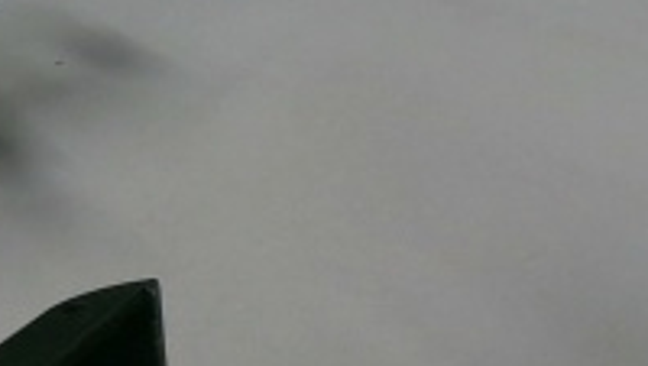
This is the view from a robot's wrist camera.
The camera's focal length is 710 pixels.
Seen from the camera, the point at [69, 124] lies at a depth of 359 millimeters.
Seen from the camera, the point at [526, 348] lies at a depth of 183 millimeters.
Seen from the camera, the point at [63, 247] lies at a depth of 291 millimeters.
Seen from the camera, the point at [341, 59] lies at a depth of 319 millimeters.
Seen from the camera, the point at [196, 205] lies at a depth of 280 millimeters.
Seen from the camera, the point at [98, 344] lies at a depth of 78 millimeters.
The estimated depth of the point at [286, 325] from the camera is 220 millimeters.
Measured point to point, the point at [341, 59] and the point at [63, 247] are 138 millimeters apart.
